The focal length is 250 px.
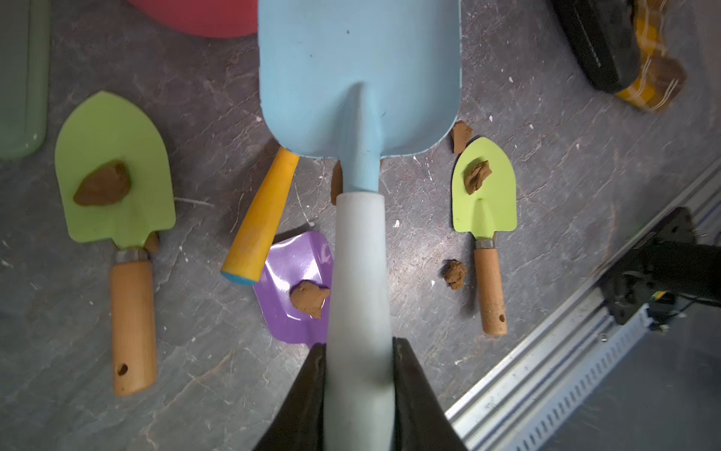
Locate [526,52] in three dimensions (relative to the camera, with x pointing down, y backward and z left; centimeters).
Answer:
(-17.6, -28.9, -19.1)

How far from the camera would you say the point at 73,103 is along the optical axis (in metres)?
0.178

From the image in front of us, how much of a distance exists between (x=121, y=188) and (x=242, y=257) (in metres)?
0.103

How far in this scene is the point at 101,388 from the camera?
0.619 feet

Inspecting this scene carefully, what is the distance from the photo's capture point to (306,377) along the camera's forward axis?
2.49 inches

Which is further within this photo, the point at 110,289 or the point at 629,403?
the point at 629,403

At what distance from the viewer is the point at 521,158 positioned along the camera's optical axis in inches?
11.52

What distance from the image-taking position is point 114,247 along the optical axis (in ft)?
0.614

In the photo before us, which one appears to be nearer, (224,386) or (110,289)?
(110,289)

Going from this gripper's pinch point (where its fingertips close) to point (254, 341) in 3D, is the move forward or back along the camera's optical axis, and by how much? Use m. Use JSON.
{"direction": "forward", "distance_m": 0.122}

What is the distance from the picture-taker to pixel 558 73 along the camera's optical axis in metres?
0.304

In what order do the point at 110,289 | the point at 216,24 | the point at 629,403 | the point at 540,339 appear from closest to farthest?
the point at 110,289, the point at 216,24, the point at 540,339, the point at 629,403

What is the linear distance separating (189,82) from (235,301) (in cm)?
16.8

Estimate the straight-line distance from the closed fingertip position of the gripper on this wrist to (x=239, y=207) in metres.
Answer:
0.163

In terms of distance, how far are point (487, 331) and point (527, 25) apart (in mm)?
319

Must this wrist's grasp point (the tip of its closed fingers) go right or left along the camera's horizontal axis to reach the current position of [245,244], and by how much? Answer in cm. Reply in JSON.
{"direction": "left", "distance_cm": 7.6}

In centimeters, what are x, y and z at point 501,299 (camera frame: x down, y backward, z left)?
(7.8, -25.1, -14.1)

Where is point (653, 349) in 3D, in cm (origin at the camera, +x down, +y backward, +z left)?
(18.7, -37.6, -43.8)

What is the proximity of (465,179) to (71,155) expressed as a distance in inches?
12.76

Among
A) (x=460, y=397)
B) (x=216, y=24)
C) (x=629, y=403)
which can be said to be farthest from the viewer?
(x=629, y=403)

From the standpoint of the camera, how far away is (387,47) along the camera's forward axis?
9.0cm

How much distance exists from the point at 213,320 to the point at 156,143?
13.4 centimetres

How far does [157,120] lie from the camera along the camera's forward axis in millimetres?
192

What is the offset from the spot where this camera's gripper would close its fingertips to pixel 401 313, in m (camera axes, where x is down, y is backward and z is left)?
(0.042, -0.160, -0.042)

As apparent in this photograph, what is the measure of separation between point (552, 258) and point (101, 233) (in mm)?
445

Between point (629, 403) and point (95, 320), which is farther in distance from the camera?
point (629, 403)

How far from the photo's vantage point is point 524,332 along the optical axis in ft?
0.994
